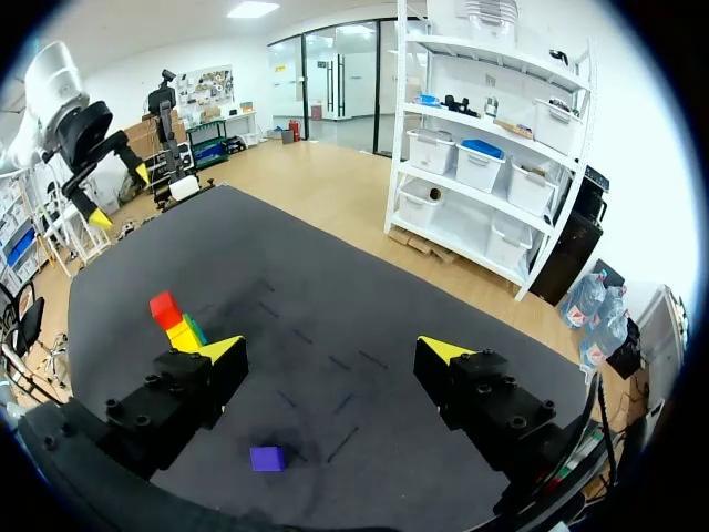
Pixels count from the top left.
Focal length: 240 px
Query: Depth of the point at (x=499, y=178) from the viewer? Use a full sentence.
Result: The point at (x=499, y=178) appears at a camera distance of 4.0 feet.
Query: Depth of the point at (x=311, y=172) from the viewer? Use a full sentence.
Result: The point at (x=311, y=172) appears at a camera distance of 8.6 feet.
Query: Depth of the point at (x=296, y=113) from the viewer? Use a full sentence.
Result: The point at (x=296, y=113) appears at a camera distance of 11.8 feet.
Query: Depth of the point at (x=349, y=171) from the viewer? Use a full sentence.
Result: The point at (x=349, y=171) appears at a camera distance of 8.7 feet.
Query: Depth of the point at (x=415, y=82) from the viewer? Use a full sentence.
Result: The point at (x=415, y=82) appears at a camera distance of 4.8 feet.
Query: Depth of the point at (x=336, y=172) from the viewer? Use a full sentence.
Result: The point at (x=336, y=172) appears at a camera distance of 8.6 feet.
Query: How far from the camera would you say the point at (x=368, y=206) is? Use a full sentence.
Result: From the lens, the point at (x=368, y=206) is about 6.6 feet away.
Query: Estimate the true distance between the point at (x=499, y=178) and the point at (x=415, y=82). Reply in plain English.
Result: Straight-line distance, the point at (x=499, y=178) to the point at (x=415, y=82): 3.5 feet.
